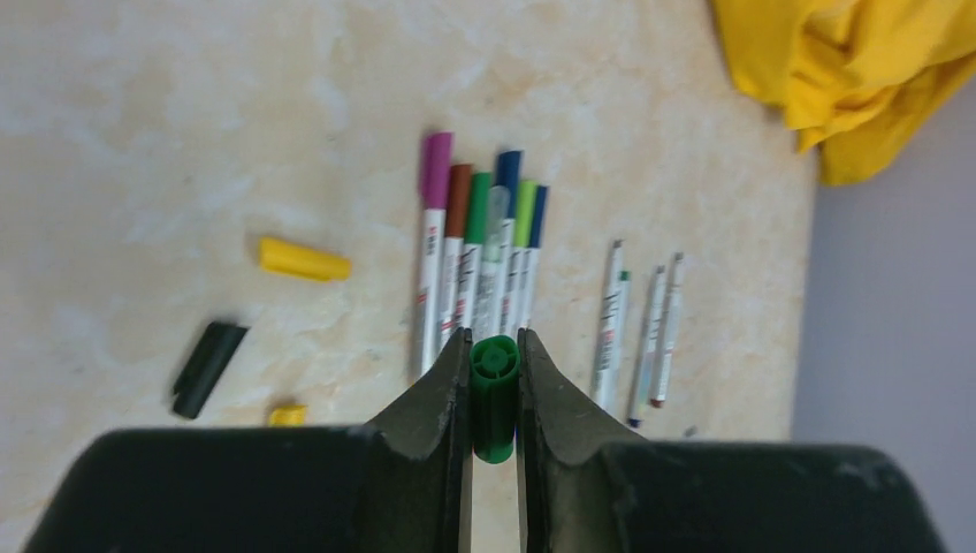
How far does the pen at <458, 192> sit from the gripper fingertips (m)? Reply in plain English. From the fingertips, the distance to the pen at <458, 192> comes to 0.140 metres.
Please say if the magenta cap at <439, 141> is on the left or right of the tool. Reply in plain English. The side of the gripper that the magenta cap at <439, 141> is on is the left.
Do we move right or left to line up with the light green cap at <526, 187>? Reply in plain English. With the gripper as reference, the light green cap at <526, 187> sits to the right.
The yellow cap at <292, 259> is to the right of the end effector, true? No
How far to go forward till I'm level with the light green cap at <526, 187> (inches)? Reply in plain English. To be level with the light green cap at <526, 187>, the gripper must still advance 6.1 inches.
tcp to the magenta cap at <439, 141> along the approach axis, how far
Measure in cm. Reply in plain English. The magenta cap at <439, 141> lies ahead of the gripper tips, along the gripper axis, by 14.1 centimetres.
